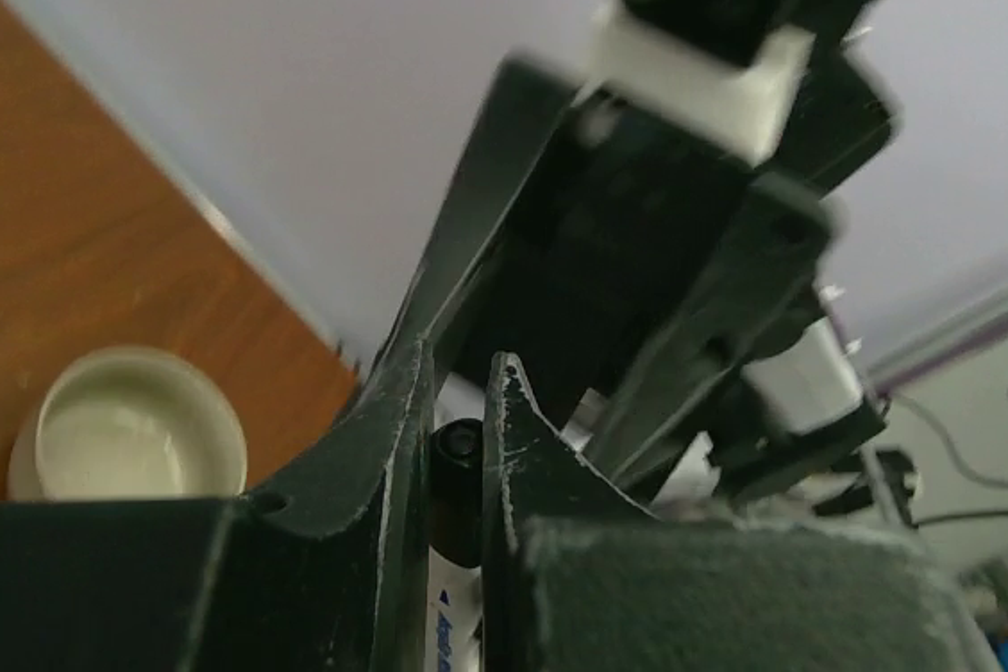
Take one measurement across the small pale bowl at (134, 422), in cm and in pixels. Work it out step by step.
True size ≈ 14.1 cm
Edges: (25, 423), (238, 423)
Size in pixels = 238 - 25 = 213 px
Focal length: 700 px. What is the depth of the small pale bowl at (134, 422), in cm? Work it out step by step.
Depth = focal length * true size / size in pixels = 700 * 14.1 / 213 = 46.3 cm
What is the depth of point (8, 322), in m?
0.496
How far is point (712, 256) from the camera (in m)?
0.172
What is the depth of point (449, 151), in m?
0.728
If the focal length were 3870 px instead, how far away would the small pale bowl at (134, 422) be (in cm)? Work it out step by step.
Depth = focal length * true size / size in pixels = 3870 * 14.1 / 213 = 256.2 cm
